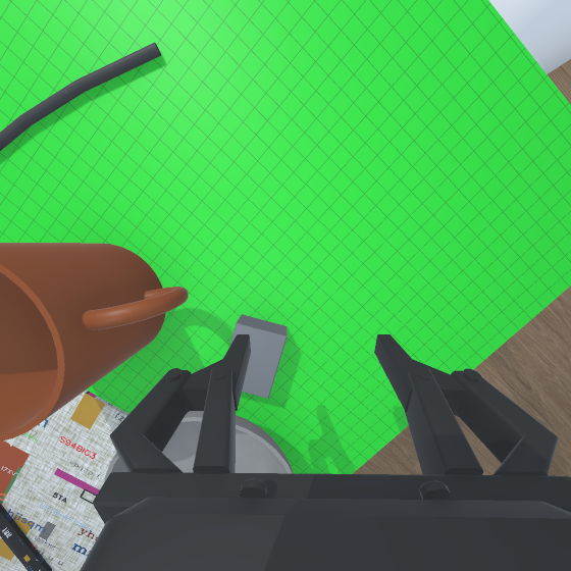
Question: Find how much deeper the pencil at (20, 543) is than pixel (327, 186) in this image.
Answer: 0.047 meters

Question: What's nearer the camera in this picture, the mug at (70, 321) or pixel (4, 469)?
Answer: The mug at (70, 321)

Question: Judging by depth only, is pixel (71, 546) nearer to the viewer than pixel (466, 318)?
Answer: No

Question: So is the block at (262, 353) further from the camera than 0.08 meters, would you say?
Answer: Yes

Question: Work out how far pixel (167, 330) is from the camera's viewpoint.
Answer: 0.189 meters

